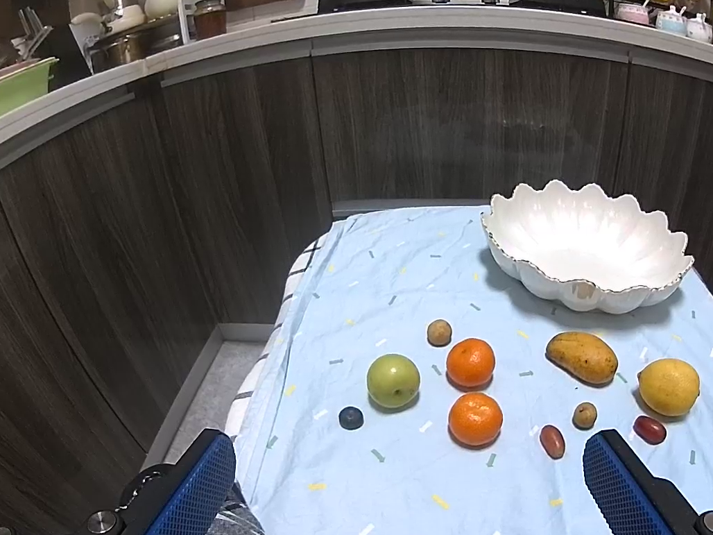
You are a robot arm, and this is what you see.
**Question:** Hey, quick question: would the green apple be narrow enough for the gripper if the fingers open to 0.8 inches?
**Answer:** nope

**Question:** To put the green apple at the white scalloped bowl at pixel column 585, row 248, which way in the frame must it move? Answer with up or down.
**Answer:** up

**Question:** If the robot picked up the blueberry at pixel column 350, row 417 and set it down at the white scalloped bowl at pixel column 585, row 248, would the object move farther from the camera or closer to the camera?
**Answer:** farther

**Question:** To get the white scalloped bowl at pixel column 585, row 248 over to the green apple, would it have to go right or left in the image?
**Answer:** left

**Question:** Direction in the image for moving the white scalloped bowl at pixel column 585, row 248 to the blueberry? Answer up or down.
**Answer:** down

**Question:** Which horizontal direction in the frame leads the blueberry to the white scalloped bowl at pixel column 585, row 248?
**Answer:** right

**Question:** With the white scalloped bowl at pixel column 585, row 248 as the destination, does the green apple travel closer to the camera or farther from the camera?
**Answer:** farther

